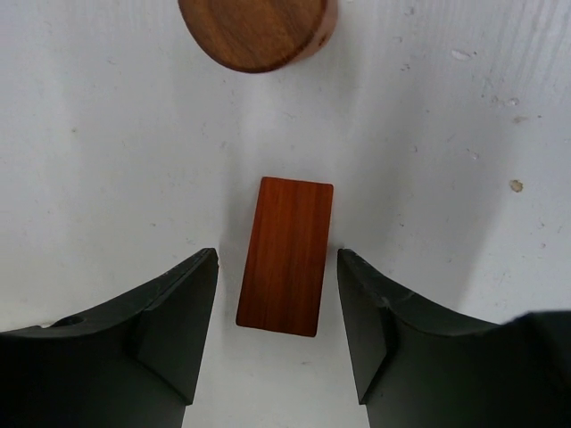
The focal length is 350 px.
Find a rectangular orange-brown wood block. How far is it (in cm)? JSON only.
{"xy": [280, 296], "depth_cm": 12.5}
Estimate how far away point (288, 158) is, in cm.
13.5
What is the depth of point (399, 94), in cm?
11.9
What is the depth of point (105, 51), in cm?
12.7
